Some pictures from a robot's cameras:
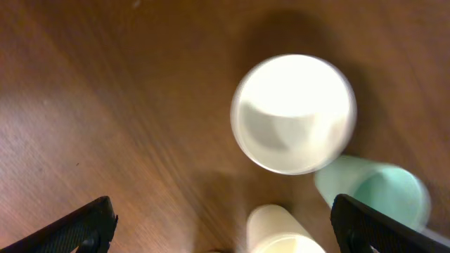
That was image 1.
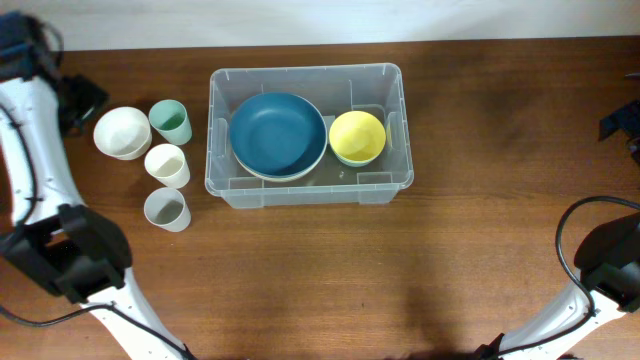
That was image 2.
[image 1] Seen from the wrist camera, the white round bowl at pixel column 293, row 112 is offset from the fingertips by three inches right.
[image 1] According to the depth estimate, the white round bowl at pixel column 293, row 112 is eleven inches from the camera.
